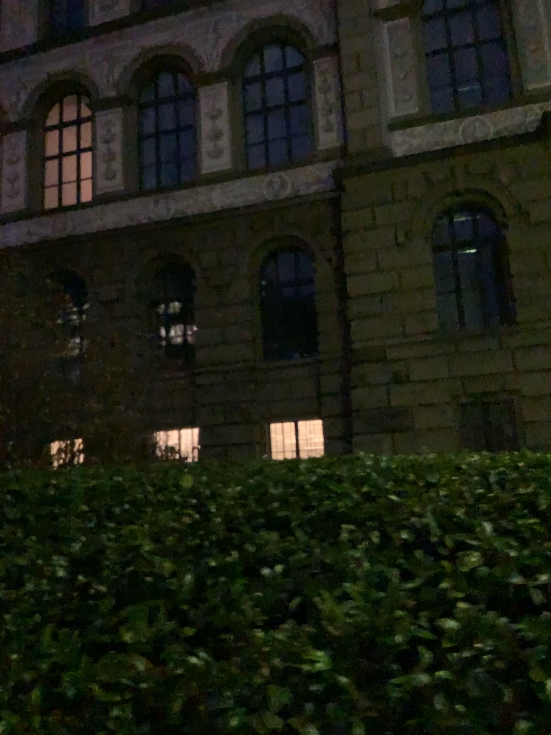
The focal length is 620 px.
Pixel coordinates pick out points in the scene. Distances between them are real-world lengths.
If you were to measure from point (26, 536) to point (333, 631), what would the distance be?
44.2 inches

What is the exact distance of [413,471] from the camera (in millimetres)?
2148

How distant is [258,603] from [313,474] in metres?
0.76

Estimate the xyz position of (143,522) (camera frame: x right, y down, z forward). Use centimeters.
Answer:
(-41, 50, 191)

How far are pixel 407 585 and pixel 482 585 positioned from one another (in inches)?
6.9

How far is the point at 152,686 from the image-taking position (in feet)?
4.53

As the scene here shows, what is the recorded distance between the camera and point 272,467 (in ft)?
8.00

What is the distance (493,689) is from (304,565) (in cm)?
58

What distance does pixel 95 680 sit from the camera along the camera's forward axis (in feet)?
4.61

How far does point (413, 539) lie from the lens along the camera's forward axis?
69.7 inches

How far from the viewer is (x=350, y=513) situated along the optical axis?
190 centimetres

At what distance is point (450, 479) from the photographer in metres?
2.02

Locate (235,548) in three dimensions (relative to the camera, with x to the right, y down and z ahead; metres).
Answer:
(-0.11, 0.54, 1.78)

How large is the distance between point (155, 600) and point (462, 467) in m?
1.11

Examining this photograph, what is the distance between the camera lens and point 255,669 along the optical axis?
1350 mm

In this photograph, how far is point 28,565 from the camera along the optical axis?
5.98ft

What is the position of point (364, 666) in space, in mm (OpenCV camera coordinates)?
(198, 672, 1351)
